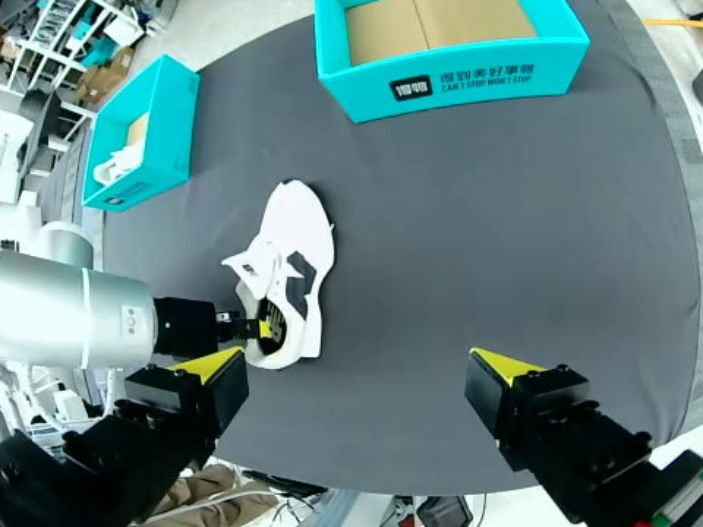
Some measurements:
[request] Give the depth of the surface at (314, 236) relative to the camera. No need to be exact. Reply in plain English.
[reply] The camera is separated from the surface at (314, 236) by 456mm.
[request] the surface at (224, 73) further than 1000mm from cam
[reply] nope
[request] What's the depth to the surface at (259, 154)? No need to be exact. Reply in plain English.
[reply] The surface at (259, 154) has a depth from the camera of 538mm.
